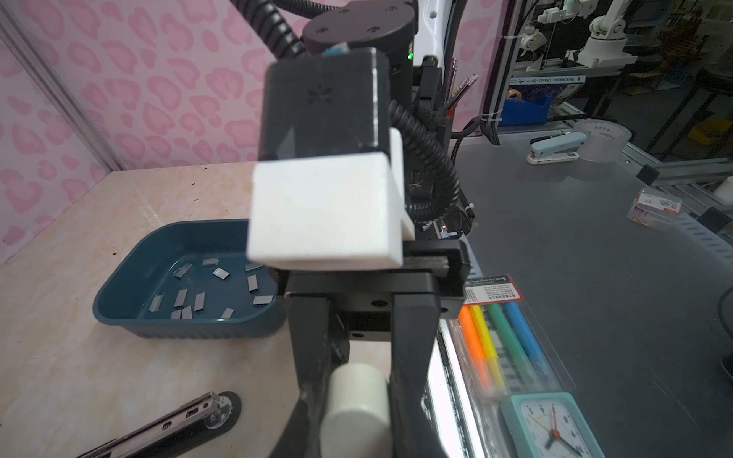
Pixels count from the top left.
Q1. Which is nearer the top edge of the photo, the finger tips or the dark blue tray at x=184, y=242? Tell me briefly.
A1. The dark blue tray at x=184, y=242 is closer to the top edge than the finger tips.

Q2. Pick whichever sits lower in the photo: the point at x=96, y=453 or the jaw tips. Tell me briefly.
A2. The point at x=96, y=453 is lower in the photo.

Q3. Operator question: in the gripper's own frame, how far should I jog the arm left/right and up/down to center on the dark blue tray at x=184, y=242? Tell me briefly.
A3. Move 28.2 centimetres to the left and 12.4 centimetres down.

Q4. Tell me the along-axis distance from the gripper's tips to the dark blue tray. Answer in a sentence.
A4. Projected onto the approach axis, the distance from the fingertips to the dark blue tray comes to 31.5 centimetres.

